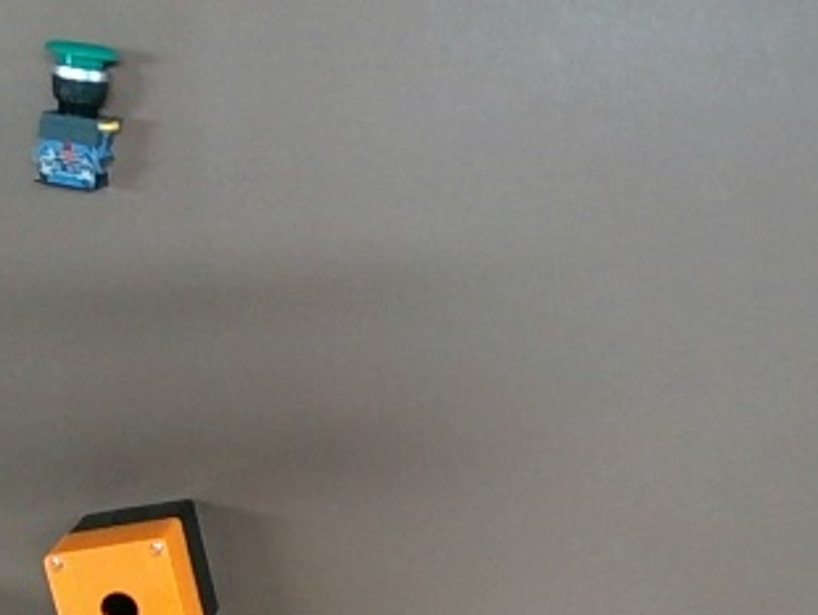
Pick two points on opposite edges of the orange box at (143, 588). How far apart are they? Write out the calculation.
True size ≈ 9.0 cm
Endpoints: (56, 608), (210, 573)
Size in the image = √((210 − 56)² + (608 − 573)²) = 158 px
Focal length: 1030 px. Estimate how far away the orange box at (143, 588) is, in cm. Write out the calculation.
Distance = focal length × true size ÷ size in the image = 1030 × 9.0 ÷ 158 = 58.7 cm
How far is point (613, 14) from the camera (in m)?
0.567
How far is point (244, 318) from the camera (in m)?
0.607
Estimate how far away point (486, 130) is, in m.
0.582
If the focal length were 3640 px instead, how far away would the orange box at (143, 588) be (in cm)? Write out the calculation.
Distance = focal length × true size ÷ size in the image = 3640 × 9.0 ÷ 158 = 207.3 cm
